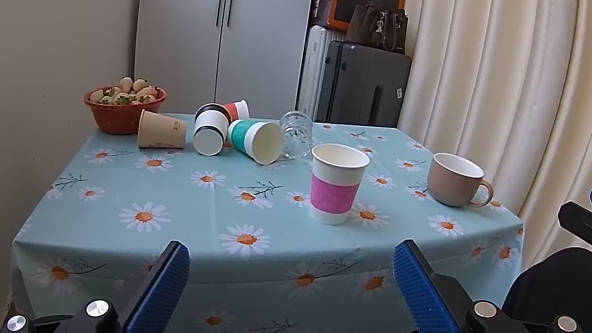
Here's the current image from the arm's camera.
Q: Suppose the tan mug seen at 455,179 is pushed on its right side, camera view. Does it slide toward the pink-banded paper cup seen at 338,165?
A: yes
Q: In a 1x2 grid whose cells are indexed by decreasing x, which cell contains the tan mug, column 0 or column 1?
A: column 0
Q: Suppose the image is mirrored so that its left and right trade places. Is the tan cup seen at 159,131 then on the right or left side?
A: right
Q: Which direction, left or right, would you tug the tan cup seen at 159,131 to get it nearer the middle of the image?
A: right
